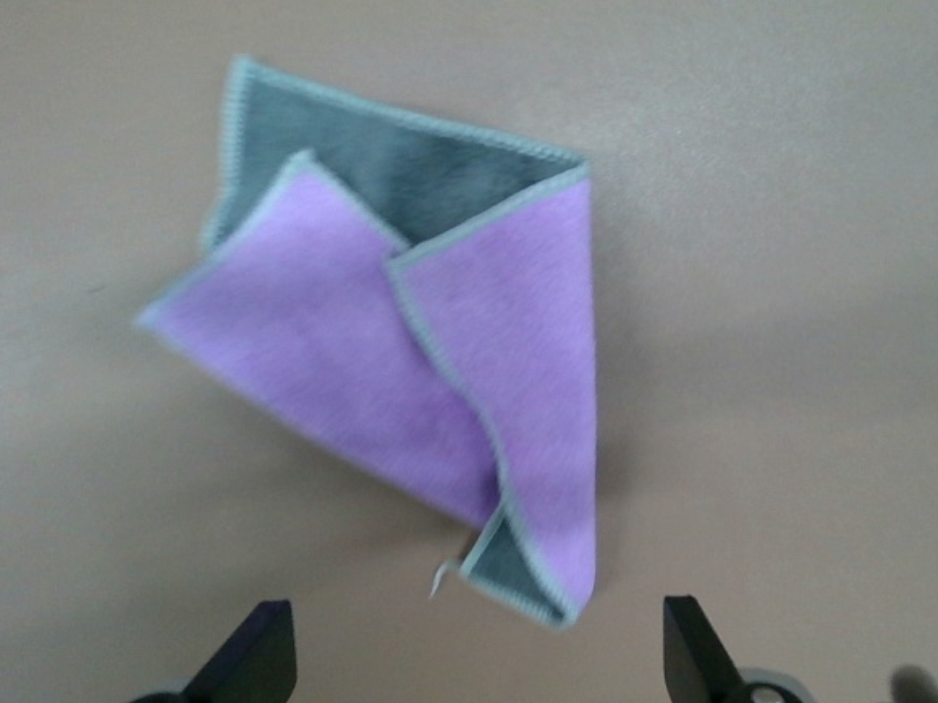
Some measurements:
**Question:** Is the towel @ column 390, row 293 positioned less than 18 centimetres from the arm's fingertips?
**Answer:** yes

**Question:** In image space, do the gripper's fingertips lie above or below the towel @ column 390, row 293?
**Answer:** below

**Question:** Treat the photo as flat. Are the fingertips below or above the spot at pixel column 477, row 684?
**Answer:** above

